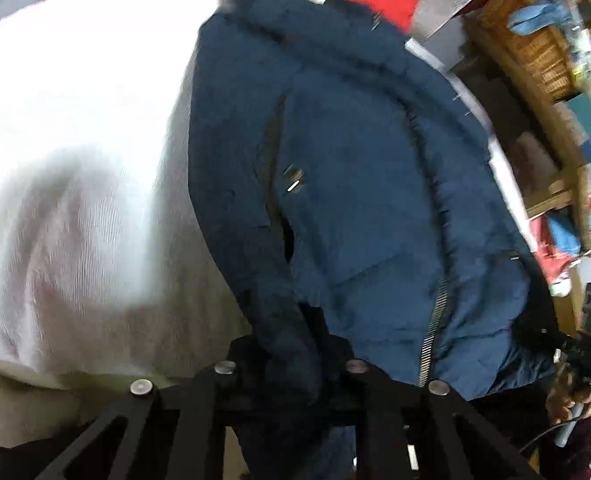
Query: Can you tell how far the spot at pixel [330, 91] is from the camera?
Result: 22.2 centimeters.
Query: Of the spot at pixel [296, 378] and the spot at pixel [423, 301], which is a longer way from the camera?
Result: The spot at pixel [423, 301].
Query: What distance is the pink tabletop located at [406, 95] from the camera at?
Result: No pink tabletop visible.
